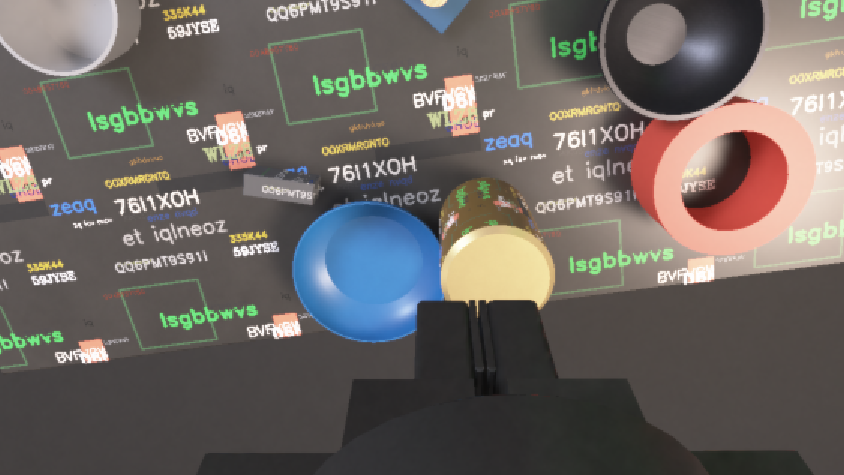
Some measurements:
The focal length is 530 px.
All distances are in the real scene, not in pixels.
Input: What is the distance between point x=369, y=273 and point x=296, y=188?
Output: 9.8 cm
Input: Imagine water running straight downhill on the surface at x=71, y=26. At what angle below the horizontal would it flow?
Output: 0°
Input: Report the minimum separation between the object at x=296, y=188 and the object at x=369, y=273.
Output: 1.1 cm
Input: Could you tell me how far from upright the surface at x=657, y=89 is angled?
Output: 44°
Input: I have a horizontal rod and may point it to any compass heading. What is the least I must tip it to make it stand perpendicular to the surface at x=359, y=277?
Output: 90°
